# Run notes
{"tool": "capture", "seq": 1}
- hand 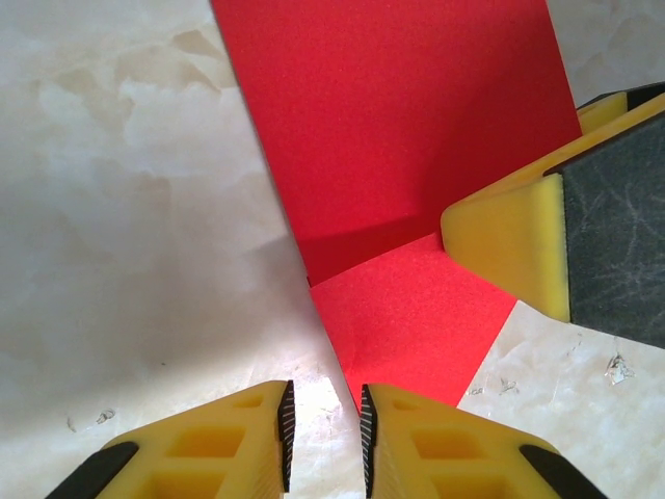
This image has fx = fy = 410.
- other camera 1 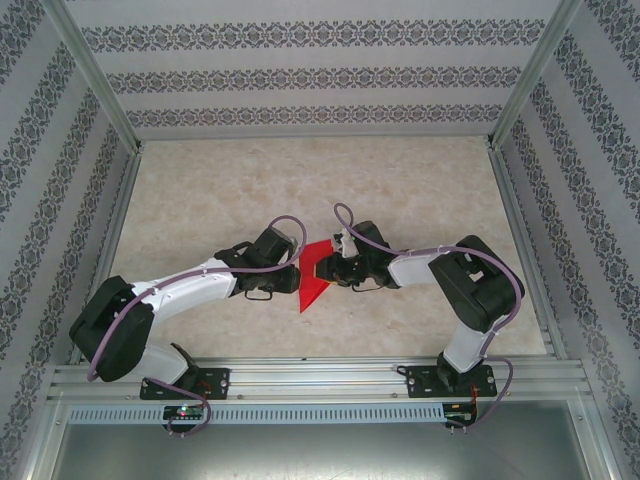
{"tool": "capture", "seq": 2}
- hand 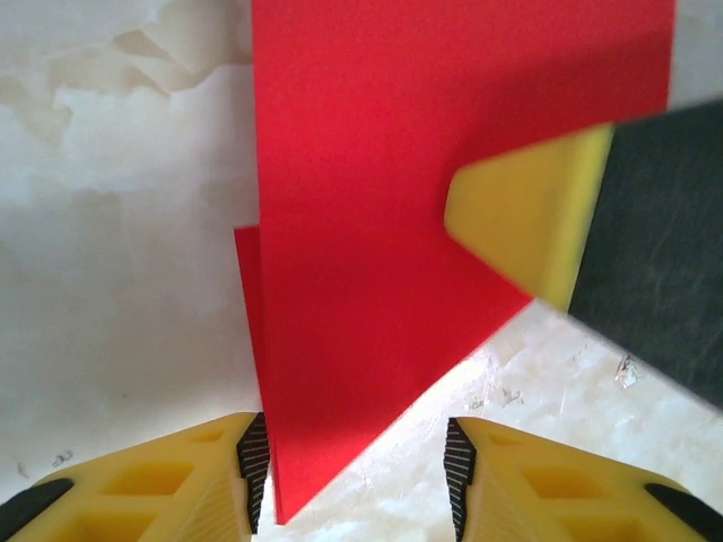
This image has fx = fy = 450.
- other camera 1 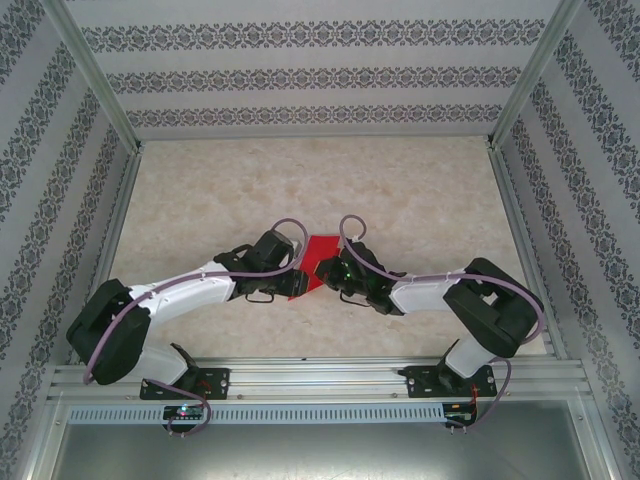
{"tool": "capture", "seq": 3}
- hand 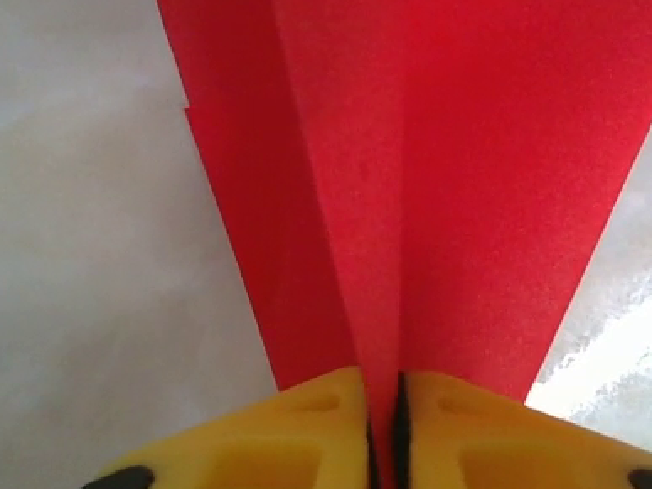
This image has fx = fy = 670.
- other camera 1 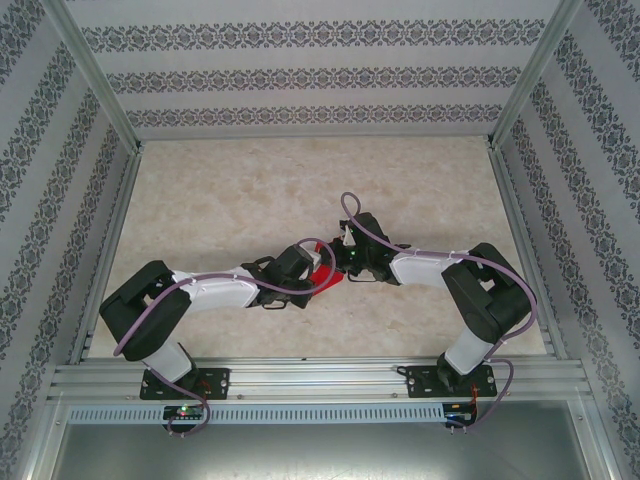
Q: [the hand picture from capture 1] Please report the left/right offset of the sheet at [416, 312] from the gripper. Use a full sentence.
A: The arm's lateral step to align the jaws with the sheet at [416, 312] is 3.1 centimetres right.
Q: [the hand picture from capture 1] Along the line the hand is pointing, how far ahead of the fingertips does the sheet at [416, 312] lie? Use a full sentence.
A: Ignoring sideways offset, the sheet at [416, 312] is ahead of the fingertips along the approach axis by 5.4 centimetres.
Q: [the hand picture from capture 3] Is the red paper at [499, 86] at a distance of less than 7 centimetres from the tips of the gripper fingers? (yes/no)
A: Yes.
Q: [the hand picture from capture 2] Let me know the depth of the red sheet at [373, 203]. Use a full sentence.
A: The camera is separated from the red sheet at [373, 203] by 12.5 centimetres.
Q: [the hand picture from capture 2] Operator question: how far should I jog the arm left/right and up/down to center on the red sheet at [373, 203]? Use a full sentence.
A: Lining the jaws up with the red sheet at [373, 203] requires a translation of 0.4 centimetres right and 3.5 centimetres up.
